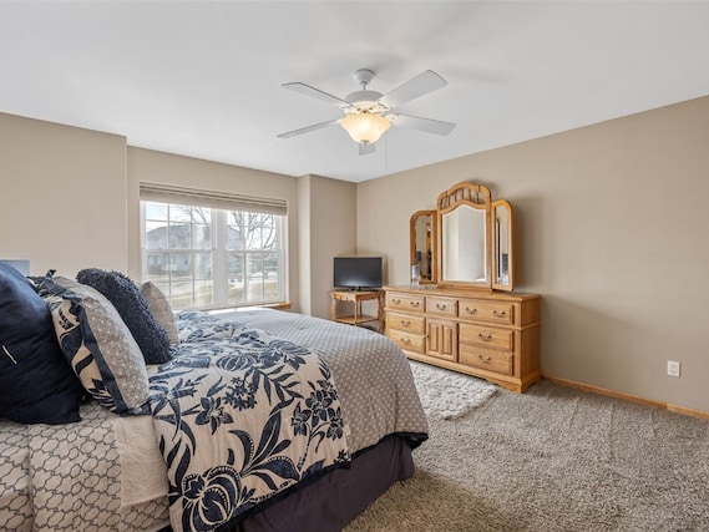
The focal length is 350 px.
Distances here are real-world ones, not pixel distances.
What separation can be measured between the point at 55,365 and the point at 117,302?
0.38 m

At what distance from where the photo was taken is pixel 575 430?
2336 millimetres

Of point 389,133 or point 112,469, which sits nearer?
point 112,469

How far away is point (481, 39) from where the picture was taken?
185 cm

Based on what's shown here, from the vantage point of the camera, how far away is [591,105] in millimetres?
2586

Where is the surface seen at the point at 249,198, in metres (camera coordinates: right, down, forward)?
(-1.32, -0.86, 4.50)

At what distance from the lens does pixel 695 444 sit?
2115mm

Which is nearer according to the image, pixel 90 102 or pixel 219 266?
pixel 90 102

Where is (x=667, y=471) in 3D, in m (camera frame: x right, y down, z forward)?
(1.74, 1.14, 1.86)

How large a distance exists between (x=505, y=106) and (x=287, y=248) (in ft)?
10.6

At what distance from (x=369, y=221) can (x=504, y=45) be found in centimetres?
332

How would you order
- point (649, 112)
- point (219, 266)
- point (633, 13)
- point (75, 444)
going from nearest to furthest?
point (75, 444)
point (633, 13)
point (649, 112)
point (219, 266)

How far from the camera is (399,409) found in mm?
1782

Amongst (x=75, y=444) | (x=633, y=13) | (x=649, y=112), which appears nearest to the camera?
(x=75, y=444)

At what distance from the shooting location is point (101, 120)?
9.84 feet

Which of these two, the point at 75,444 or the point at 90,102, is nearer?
the point at 75,444

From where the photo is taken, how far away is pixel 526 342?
10.2 ft

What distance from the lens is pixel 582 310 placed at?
3.05 m

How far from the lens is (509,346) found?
306 centimetres

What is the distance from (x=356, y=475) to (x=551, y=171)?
10.1 ft

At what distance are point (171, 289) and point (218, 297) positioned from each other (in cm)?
54

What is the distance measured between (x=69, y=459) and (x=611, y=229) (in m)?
3.60

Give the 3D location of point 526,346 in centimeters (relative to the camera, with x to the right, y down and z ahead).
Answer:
(157, 74, 310)
